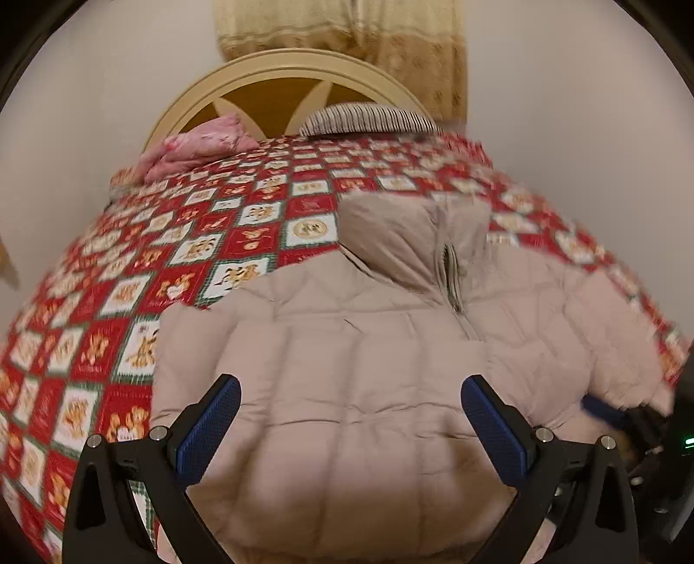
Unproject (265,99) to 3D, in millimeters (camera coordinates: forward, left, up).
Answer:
(1046, 431, 1033)

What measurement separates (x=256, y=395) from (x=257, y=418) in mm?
17

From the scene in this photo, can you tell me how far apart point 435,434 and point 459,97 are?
66.58 inches

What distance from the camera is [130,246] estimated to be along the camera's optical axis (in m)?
0.387

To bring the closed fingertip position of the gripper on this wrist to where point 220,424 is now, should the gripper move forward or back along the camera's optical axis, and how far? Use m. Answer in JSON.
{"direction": "back", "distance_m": 0.049}

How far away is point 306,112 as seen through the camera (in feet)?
3.734

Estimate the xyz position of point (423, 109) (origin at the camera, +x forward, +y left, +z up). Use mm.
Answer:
(1169, -413, 1051)

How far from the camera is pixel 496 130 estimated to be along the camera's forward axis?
1.290m

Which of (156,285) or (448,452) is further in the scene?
(156,285)

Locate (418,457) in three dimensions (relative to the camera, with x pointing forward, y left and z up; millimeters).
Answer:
(123, -38, -86)

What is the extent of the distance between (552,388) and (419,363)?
0.103 metres

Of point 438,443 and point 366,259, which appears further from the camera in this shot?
point 366,259

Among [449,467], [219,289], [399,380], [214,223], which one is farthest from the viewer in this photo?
[214,223]

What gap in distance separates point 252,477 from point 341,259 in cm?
21.4

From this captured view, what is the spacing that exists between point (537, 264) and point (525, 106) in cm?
166.0

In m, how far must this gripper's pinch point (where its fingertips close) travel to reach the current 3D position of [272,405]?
0.057

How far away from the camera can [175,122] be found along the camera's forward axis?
0.994 metres

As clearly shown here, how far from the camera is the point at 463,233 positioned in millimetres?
244

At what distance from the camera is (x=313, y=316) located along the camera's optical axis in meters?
0.214

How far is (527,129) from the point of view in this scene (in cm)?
114.1

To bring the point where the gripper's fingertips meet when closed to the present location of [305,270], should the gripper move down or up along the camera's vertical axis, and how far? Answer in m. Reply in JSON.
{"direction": "up", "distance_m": 0.062}

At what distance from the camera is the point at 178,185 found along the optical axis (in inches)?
26.21

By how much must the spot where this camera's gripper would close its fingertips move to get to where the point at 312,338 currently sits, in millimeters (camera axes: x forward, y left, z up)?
(64, 27, 6)

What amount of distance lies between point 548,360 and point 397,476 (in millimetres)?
140

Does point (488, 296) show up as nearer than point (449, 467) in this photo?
No

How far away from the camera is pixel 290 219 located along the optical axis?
15.72 inches

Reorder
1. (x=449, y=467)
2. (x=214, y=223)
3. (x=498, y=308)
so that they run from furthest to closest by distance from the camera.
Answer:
(x=214, y=223), (x=498, y=308), (x=449, y=467)
